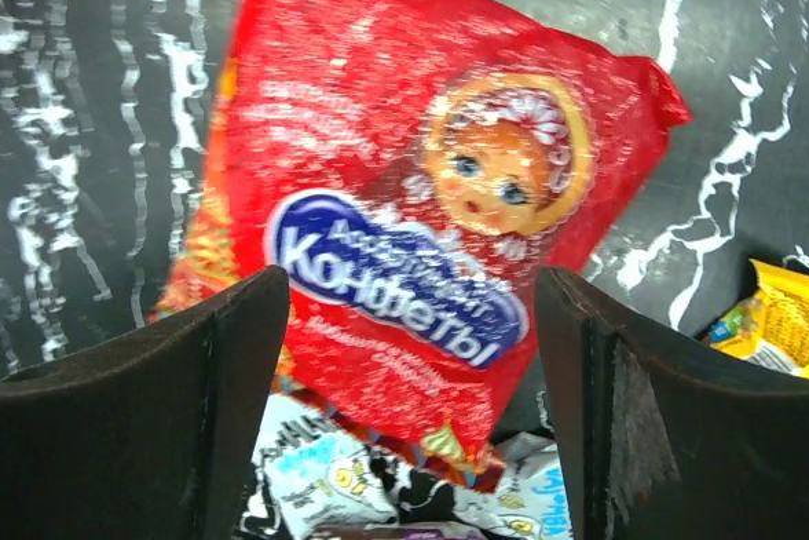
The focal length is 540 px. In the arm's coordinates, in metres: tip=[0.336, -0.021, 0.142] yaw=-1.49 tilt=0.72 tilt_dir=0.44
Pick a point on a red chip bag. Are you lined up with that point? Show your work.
Red chip bag: pixel (427, 223)
Where the gripper would land if lowered vertically: (473, 216)
Gap right in the image: about -0.019 m
Gap up in the image: about -0.004 m
Image right, in the arm's axes = (cos(yaw), sin(yaw)) = (cos(-1.49), sin(-1.49)) = (0.081, -0.997)
Image up, in the arm's axes = (-sin(yaw), cos(yaw)) = (0.997, 0.081)
Move = gap right * image right + gap up * image up = -0.019 * (0.081, -0.997) + (-0.004) * (0.997, 0.081) = (-0.006, 0.019) m
New position = tip + move = (0.336, -0.021) + (-0.006, 0.019) = (0.330, -0.002) m
Distance to move = sqrt((-0.006)^2 + 0.019^2) = 0.01992 m
Lined up (within 0.02 m)? 0.01992 < 0.02, so yes
